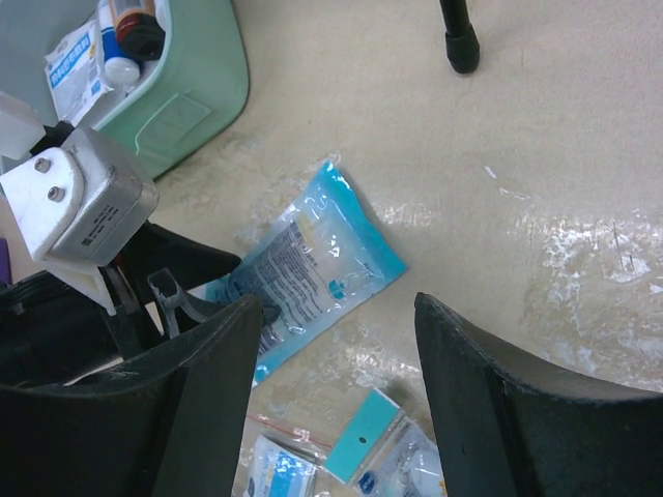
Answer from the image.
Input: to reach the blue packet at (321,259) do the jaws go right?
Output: No
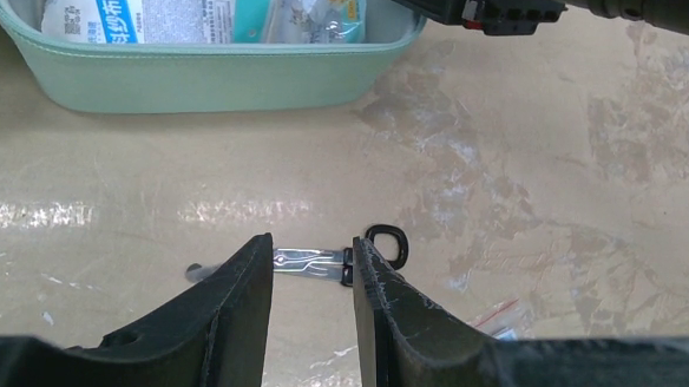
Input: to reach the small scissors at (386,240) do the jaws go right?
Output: Yes
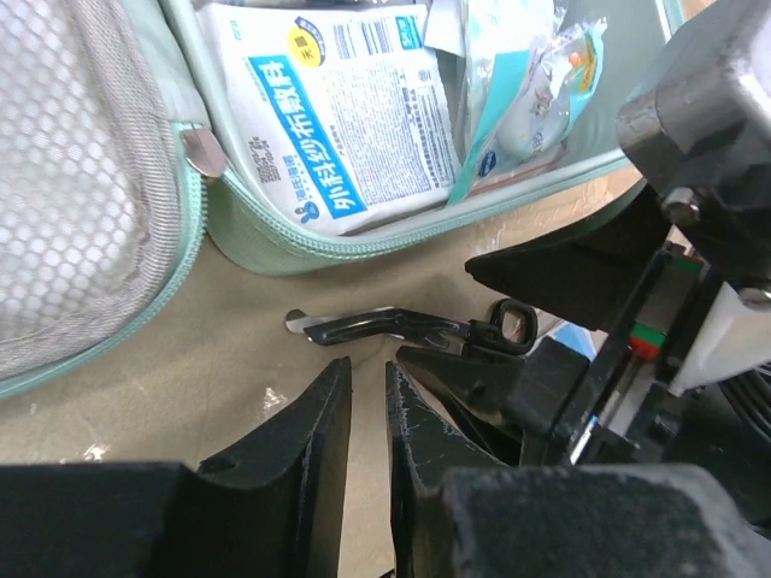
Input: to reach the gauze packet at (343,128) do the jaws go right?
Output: No
